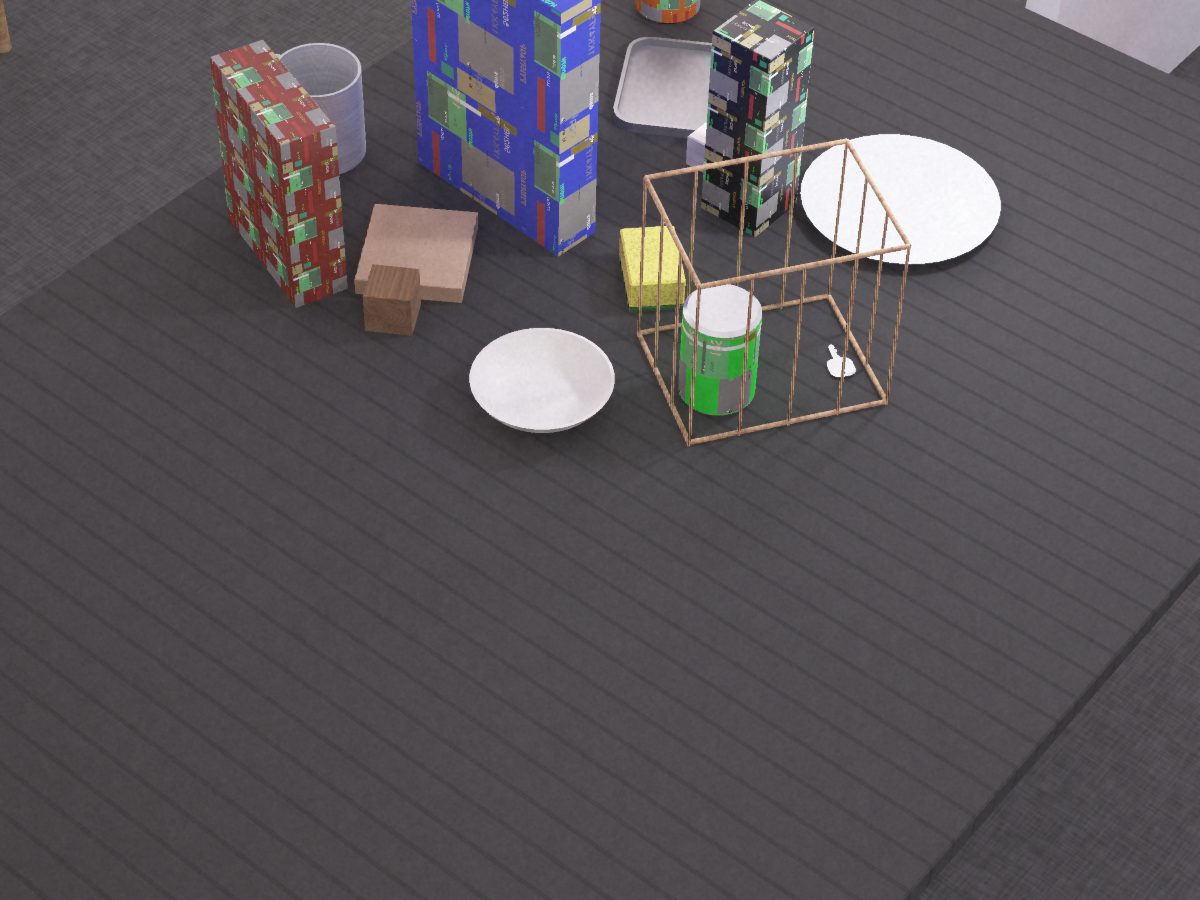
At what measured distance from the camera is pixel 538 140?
2391 mm

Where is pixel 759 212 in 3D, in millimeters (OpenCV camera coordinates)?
(163, -243, 2480)

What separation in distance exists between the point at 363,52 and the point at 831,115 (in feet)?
5.00

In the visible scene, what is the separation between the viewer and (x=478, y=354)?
7.629 ft

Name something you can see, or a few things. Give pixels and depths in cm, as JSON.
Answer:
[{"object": "block", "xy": [392, 299], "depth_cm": 235.7}, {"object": "bowl", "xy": [542, 379], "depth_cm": 234.5}]

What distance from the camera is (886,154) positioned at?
8.471 feet

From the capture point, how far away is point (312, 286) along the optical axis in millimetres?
2405

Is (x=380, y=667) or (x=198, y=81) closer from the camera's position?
(x=380, y=667)

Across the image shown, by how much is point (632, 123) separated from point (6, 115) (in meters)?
1.60

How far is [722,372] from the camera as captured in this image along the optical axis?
89.52 inches

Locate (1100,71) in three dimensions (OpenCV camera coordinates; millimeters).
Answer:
(558, -422, 2707)

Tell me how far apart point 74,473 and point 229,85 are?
0.40 m

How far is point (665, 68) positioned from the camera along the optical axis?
2.69 meters

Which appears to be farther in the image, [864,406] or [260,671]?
[864,406]

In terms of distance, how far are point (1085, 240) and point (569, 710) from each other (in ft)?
2.67

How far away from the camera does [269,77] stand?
2.33 metres

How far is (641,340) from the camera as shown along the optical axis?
7.820 ft
